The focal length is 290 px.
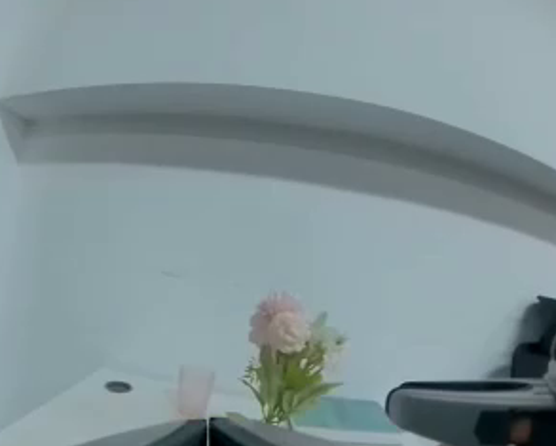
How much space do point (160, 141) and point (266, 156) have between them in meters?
0.291

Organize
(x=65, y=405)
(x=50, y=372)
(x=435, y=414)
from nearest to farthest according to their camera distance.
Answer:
(x=435, y=414) < (x=65, y=405) < (x=50, y=372)

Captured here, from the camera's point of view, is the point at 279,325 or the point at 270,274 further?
the point at 270,274

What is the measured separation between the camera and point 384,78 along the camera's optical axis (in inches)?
25.87

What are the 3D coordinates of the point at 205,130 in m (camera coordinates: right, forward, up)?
(-0.185, 0.755, 0.256)

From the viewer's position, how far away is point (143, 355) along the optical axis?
0.630 metres

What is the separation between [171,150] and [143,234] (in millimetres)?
240

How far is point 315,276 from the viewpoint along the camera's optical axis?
71.6cm

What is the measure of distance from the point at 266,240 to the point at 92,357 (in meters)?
0.579

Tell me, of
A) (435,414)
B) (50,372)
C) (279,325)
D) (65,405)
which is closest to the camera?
(435,414)

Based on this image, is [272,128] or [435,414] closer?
[435,414]

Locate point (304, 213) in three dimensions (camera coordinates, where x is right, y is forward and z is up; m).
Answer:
(0.067, 0.740, 0.024)

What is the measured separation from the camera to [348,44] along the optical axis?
0.668 metres

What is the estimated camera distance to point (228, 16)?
65.6 centimetres

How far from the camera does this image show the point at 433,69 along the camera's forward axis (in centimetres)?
68.4

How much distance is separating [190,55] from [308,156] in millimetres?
379

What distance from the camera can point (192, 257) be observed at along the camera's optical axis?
0.691 meters

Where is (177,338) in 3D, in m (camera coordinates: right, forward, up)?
(-0.247, 0.650, -0.293)

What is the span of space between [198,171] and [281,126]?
252 mm

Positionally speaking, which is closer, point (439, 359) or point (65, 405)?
point (65, 405)

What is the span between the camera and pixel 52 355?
59.1 cm

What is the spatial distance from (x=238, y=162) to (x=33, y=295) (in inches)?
27.98

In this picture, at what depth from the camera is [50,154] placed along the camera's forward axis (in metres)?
0.699
